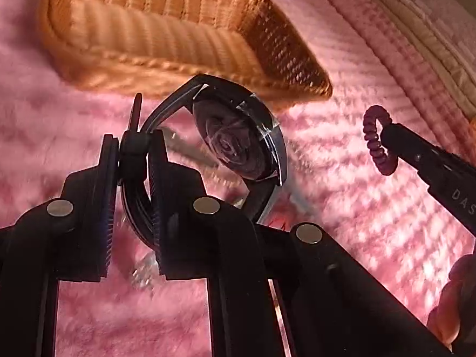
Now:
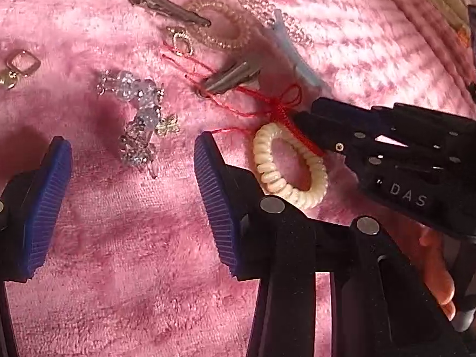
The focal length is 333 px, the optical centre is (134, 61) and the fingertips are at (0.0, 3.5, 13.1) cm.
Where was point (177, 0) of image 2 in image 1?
[193, 139]
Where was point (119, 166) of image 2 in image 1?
[127, 287]
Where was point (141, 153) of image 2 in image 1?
[145, 279]
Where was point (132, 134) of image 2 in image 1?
[140, 264]
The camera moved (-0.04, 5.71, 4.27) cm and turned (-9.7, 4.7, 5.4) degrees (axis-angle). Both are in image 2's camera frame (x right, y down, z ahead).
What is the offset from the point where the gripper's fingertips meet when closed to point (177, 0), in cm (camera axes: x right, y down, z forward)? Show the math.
Match in image 1: (193, 139)
Lens distortion: small
With the camera's turn undone = (193, 139) rotated by (9.7, -4.7, -5.4) degrees = (168, 76)
Parallax in y = 76 - 0 = 76 px
Pixels from centre = 76 - 61 = 15 px
Depth = (focal length × move down - pixels from centre × move ahead) / parallax = (333 × 5.71 - 15 × 4.27) / 76 = (1901.43 - 64.05) / 76 = 1837.38 / 76 = 24.2 cm
Right of the camera = (x - centre x) × depth / focal length = (177 - 134) × 24.2 / 333 = 3.1 cm
Down from the camera = (y - centre y) × depth / focal length = (0 - 61) × 24.2 / 333 = -4.4 cm
Offset = (right, down, depth) - fingertips = (3.1, -4.4, 24.2) - (0.0, 3.5, 13.1) = (3.1, -7.9, 11.1) cm
If I closed now, would that point be between the fingertips? no
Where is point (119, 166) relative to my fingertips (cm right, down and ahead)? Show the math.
Match in image 1: (127, 287)
Lens distortion: too large to triangulate
Estimated depth ≈ 13.8 cm
Right of the camera ≈ -0.7 cm
Down from the camera ≈ 4.5 cm
Offset = (right, down, depth) - fingertips = (-0.7, 4.5, 13.8) - (0.0, 3.5, 13.1) = (-0.7, 1.0, 0.7) cm
If I closed now, would that point be between the fingertips? maybe
